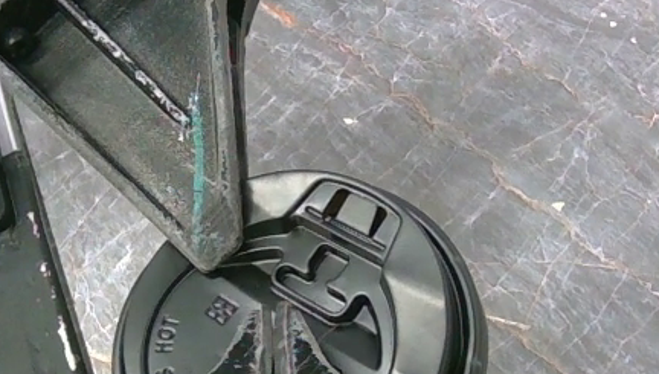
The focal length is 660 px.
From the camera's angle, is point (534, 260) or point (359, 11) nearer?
point (534, 260)

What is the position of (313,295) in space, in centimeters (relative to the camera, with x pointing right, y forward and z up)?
(-0.4, 16.3, -2.7)

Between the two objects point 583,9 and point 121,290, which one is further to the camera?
point 583,9

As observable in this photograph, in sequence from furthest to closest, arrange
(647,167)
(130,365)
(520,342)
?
(647,167), (520,342), (130,365)

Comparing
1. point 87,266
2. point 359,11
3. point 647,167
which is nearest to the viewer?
point 647,167

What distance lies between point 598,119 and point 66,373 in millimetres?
265

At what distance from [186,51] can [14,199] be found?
23.2 cm

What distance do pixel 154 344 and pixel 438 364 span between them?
70 millimetres

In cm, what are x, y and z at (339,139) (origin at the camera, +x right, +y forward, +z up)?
(0.4, 32.8, 2.2)

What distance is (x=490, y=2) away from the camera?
1.168 feet

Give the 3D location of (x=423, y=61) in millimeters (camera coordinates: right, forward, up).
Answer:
(46, 344, 62)

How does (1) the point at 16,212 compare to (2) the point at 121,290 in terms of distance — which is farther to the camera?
(1) the point at 16,212

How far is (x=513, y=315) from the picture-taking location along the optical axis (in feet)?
0.86

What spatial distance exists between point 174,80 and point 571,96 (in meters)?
0.21

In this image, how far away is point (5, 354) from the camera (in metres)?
0.30

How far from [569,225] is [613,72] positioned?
0.272 feet

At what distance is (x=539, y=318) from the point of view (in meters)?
0.26

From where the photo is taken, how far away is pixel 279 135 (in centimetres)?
33.6

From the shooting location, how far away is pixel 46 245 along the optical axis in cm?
33.0

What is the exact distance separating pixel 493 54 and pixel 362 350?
0.733 feet

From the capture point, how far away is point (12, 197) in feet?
1.15

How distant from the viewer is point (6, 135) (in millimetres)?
380

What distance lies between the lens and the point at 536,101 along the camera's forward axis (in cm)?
31.6
